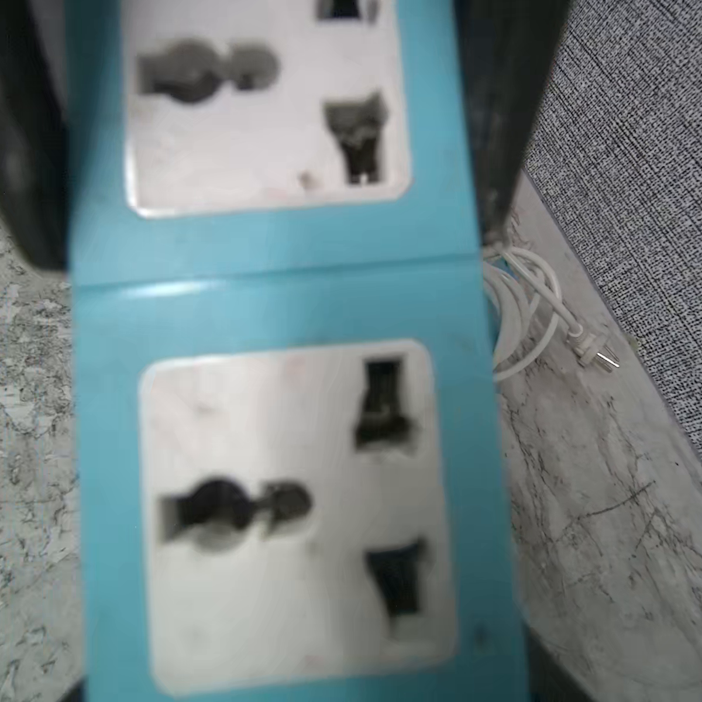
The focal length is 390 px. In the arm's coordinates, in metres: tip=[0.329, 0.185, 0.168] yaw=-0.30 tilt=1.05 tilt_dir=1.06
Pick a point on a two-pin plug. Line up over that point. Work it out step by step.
Two-pin plug: pixel (599, 358)
Where the gripper would land: (242, 584)
Offset right in the picture ≈ 0.361 m
Offset up in the picture ≈ 0.202 m
Picture right, in the arm's axes = (cos(yaw), sin(yaw)) = (cos(-0.30), sin(-0.30)) = (0.955, -0.296)
Picture up, in the arm's axes = (-sin(yaw), cos(yaw)) = (0.296, 0.955)
Move = offset right × picture right + offset up × picture up = 0.361 × (0.955, -0.296) + 0.202 × (0.296, 0.955) = (0.405, 0.086) m
Goal = tip + move = (0.329, 0.185) + (0.405, 0.086) = (0.734, 0.271) m
Length of the move = √(0.405² + 0.086²) = 0.414 m
Lined up before moving (within 0.02 m)? 0.414 ≥ 0.02, so no
